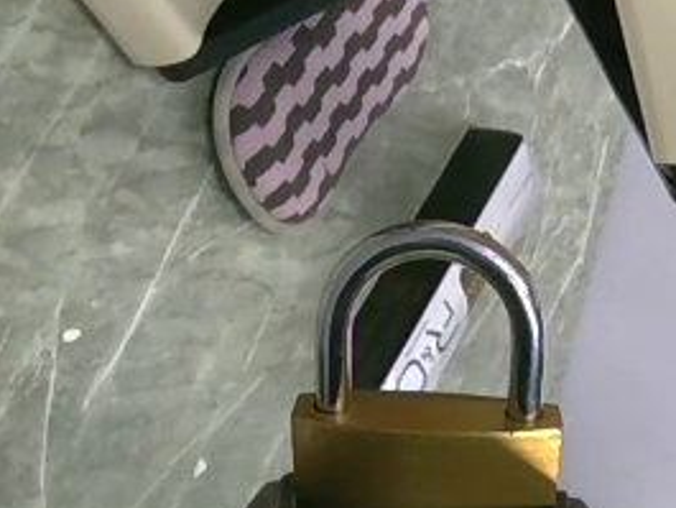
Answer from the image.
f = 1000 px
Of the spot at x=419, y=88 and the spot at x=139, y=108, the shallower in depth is the spot at x=139, y=108.
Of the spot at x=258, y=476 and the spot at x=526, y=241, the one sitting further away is the spot at x=526, y=241.
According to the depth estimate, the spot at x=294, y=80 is 17.5 in from the camera.
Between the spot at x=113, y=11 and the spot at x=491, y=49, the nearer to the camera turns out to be the spot at x=113, y=11.
